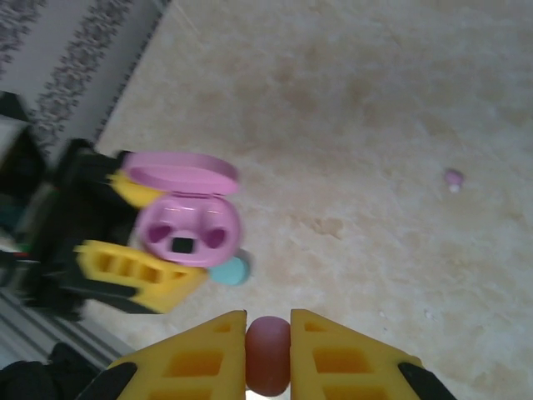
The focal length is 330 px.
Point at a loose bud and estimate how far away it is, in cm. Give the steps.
Position in the image: (453, 178)
Edges: (453, 169), (453, 192)
Size in pixels = 192 - 169 = 23 px
Actual size ~ 3.0 cm
Depth = focal length * actual size / size in pixels = 330 * 3.0 / 23 = 43.0 cm
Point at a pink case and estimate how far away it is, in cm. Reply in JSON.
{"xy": [187, 222], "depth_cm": 18.0}
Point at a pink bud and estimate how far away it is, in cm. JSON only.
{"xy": [267, 358], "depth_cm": 8.2}
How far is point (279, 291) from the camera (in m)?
0.449
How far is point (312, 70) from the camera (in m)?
0.538
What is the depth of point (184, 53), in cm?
66.3
